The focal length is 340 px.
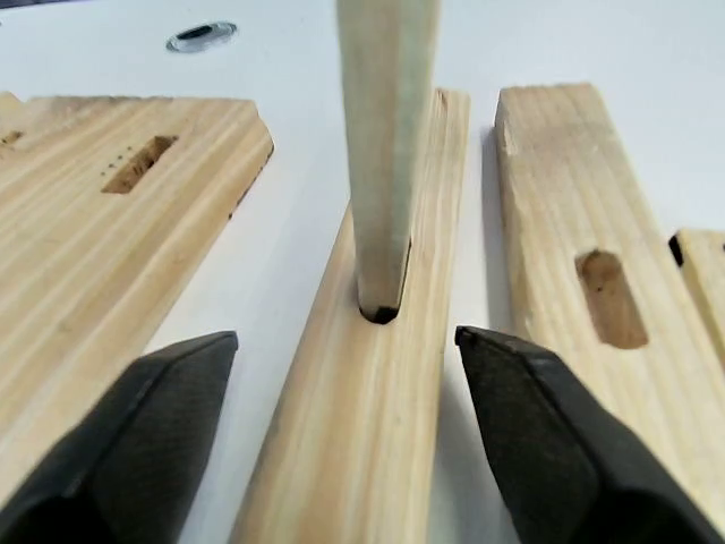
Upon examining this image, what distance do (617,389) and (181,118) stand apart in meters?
0.206

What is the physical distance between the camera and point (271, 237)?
152 mm

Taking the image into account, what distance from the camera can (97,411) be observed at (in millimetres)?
59

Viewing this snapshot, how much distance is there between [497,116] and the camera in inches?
6.84

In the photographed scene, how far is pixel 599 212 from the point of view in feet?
0.393

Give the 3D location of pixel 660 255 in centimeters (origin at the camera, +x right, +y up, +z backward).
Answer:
(9.4, 1.3, -10.7)

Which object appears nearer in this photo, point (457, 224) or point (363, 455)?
point (363, 455)

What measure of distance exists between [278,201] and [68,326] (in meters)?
0.096

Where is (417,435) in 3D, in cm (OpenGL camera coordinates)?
(1.3, -3.2, -8.0)

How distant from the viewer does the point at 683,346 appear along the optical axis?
0.298 ft

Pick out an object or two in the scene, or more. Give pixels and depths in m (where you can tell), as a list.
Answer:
- crossbar (385, 136)
- leg (363, 431): 0.081 m

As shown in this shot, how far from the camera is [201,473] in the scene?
0.078 metres

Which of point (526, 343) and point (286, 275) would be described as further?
point (286, 275)

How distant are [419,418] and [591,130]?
0.478ft

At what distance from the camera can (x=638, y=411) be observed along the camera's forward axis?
8.3 cm

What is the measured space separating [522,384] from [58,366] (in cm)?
12.4

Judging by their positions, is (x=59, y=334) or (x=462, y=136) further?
(x=462, y=136)

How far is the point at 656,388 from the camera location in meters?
0.085
